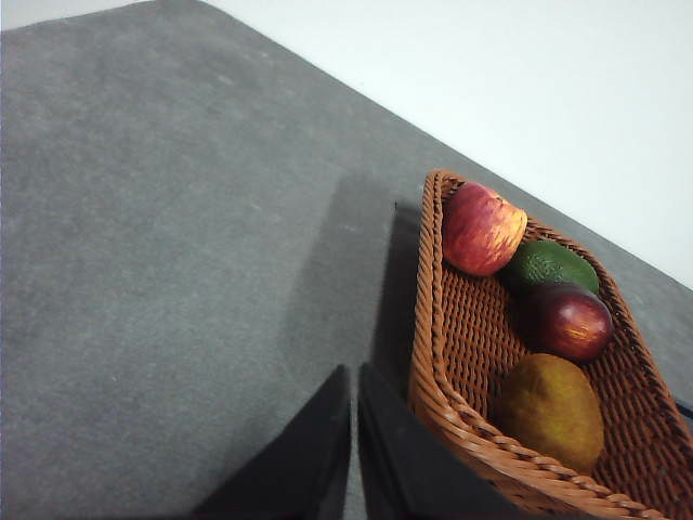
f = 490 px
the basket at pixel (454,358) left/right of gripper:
right
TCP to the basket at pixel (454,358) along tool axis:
7.1 inches
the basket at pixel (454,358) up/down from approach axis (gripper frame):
4.2 inches down
